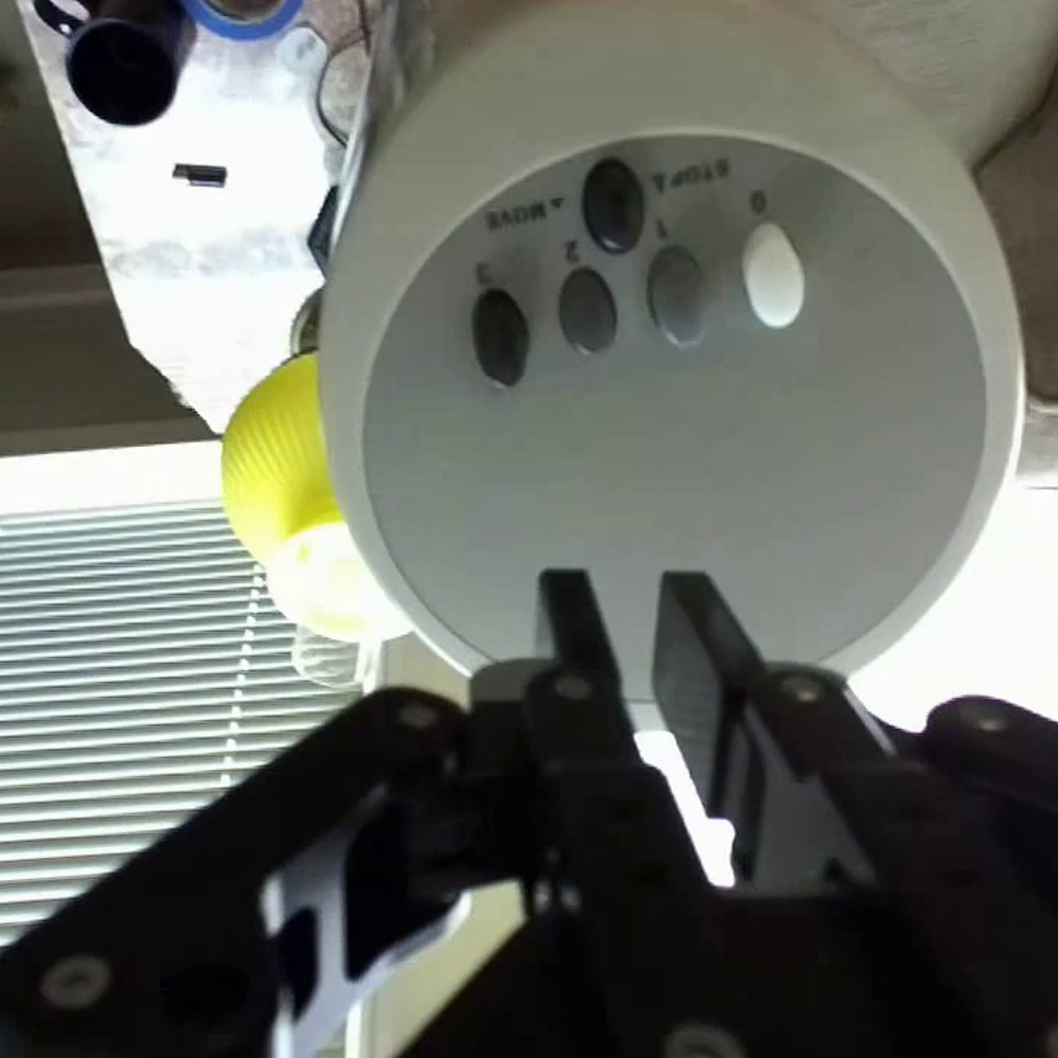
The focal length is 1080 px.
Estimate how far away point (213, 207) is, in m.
0.971
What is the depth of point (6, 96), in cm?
139.6
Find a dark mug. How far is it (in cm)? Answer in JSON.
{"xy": [128, 46], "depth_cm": 80.1}
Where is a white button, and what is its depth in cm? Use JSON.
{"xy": [775, 269], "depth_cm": 20.0}
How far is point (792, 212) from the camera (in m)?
0.199
